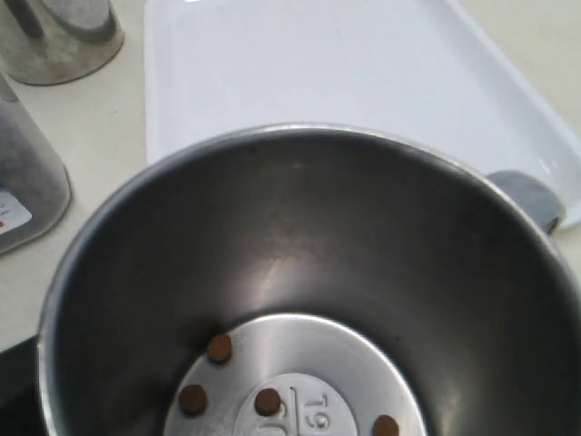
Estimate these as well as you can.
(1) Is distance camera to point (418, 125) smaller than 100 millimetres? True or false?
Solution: False.
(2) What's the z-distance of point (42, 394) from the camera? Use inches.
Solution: The depth of point (42, 394) is 2.7 inches.
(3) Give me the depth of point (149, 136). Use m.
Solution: The depth of point (149, 136) is 0.249 metres.
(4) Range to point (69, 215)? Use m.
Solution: The distance between the lens and point (69, 215) is 0.221 metres.
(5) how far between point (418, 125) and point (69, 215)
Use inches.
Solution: Point (69, 215) lies at a distance from point (418, 125) of about 7.3 inches.
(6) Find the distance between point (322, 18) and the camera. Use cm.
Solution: Point (322, 18) lies at roughly 31.6 centimetres from the camera.
